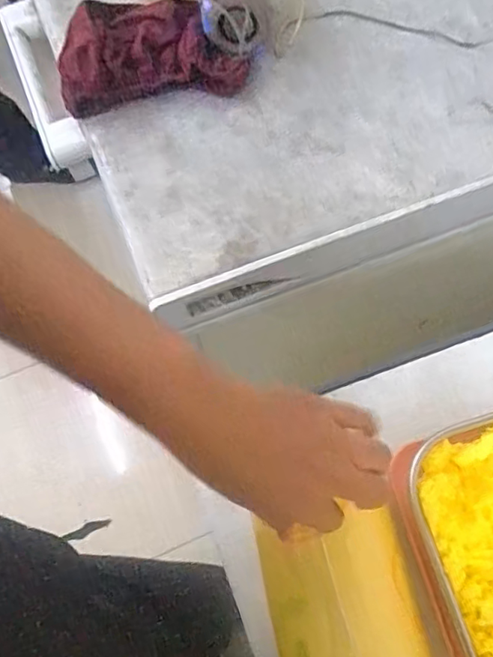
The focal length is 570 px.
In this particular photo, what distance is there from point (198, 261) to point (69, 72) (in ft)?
0.93

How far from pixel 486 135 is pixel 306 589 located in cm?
53.4

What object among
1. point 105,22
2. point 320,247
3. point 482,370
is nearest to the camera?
point 482,370

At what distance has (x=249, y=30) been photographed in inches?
28.90

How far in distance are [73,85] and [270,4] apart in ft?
0.80

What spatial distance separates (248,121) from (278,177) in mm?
84

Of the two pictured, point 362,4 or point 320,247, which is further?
point 362,4

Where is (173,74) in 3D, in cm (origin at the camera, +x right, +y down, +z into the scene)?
(-7.6, -27.9, 74.4)

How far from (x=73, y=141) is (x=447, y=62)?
45.3 centimetres

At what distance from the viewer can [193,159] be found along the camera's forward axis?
688 millimetres

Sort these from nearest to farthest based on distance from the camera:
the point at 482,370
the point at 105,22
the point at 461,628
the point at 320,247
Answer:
the point at 461,628
the point at 482,370
the point at 320,247
the point at 105,22

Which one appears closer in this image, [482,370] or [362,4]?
[482,370]

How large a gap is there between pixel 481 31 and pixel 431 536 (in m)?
0.63

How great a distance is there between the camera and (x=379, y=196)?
635mm

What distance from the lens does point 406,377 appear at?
0.53 metres

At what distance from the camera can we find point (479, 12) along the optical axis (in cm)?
75.4

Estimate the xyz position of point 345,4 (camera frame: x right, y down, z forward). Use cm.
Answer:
(12.8, -37.9, 77.3)

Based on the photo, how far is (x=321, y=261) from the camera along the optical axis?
0.64 metres

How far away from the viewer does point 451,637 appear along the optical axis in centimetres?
34.4

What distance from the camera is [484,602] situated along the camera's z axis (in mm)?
359

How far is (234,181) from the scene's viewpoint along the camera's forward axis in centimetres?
66.7

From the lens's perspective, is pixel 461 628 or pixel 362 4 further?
pixel 362 4

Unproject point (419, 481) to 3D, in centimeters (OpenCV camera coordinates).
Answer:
(13.6, 12.0, 41.5)
